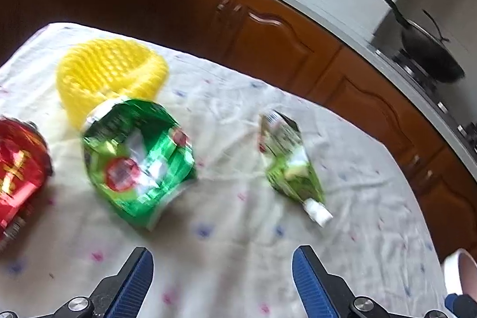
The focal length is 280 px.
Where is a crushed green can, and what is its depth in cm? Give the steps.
Position in the image: (140, 162)
Endpoints: (99, 193), (176, 121)
Size in the image = √((176 − 99)² + (193 − 121)²) = 105 px
True size ≈ 7.5 cm
Distance = focal length × true size ÷ size in the image = 280 × 7.5 ÷ 105 = 20.0 cm
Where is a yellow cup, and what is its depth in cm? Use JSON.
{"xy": [111, 75], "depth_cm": 22.4}
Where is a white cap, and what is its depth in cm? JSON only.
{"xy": [318, 212], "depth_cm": 24.5}
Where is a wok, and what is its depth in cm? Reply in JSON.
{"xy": [429, 53], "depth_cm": 69.0}
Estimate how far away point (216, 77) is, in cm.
37.2
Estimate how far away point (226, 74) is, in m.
0.393
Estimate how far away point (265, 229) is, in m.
0.238
